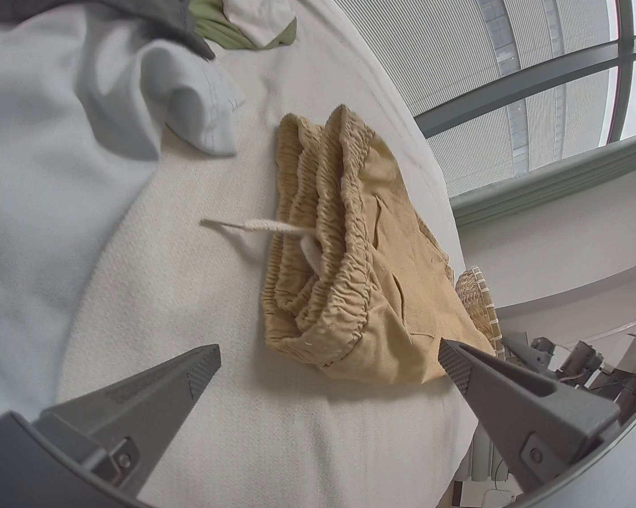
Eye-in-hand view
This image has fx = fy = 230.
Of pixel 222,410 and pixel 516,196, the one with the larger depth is pixel 516,196.
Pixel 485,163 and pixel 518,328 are 1648 mm apart.
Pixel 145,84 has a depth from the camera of 64 mm.
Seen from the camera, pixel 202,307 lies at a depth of 95 mm.
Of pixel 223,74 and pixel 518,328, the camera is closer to pixel 223,74.
